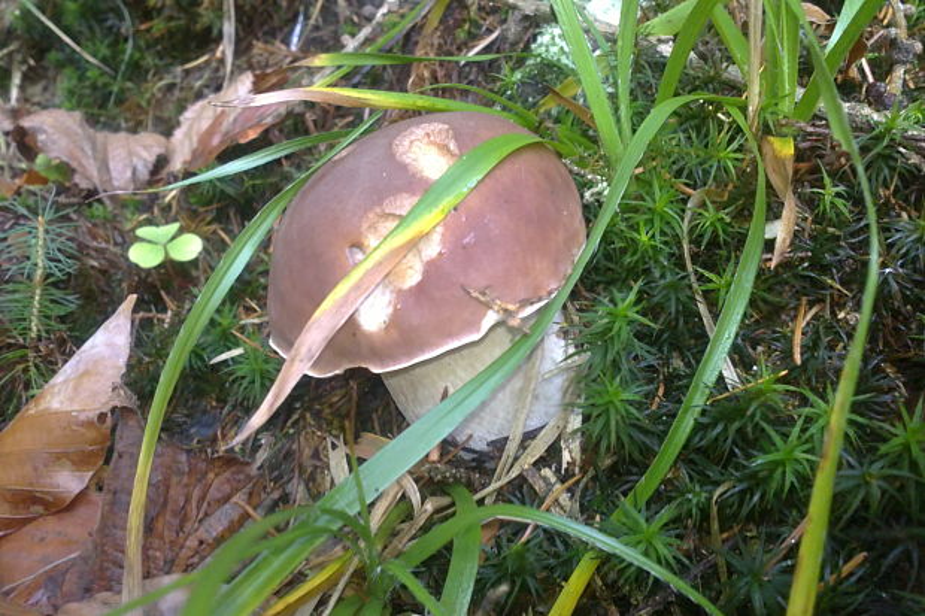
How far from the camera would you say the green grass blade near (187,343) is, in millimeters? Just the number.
265
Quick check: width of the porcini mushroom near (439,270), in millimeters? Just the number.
80
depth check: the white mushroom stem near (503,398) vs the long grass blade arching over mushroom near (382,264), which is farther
white mushroom stem
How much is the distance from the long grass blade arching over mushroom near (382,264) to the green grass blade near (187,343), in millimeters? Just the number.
60
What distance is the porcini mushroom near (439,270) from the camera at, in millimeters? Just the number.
253
